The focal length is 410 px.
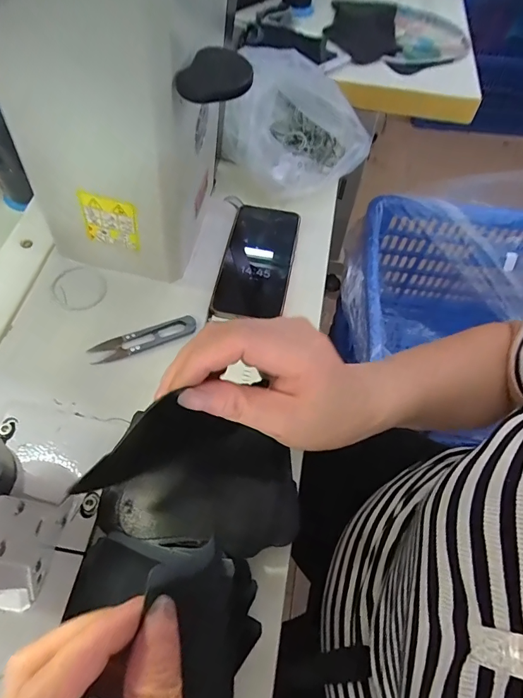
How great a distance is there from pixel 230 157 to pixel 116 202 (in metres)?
0.225

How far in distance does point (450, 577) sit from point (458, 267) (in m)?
0.807

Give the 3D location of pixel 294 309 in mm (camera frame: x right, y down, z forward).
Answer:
(61, -74, 755)

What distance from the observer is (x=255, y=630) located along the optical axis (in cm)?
29.3

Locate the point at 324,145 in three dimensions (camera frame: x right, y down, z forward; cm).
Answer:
(8.5, -27.4, 54.6)

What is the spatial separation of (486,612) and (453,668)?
0.030 meters

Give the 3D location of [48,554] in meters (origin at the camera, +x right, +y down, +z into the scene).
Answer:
(-0.156, 0.151, 0.297)

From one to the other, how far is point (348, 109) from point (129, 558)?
532mm

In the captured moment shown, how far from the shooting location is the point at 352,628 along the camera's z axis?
34.7 centimetres

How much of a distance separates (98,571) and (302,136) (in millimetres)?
514

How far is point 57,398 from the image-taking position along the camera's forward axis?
36.1cm

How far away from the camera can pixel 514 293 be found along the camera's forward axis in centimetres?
91.4

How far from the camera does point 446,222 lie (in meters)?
0.792

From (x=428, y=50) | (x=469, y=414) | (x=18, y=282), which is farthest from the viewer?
(x=428, y=50)

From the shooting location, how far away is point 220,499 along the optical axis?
0.304 m

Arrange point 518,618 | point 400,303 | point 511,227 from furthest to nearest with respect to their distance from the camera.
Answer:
point 400,303
point 511,227
point 518,618

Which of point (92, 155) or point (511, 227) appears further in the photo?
point (511, 227)

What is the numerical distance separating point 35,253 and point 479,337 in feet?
1.446

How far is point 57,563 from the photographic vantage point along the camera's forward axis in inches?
11.70

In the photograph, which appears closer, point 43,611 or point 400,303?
point 43,611

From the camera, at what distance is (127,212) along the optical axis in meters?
0.354

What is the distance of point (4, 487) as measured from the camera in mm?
210

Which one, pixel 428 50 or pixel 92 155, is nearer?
pixel 92 155
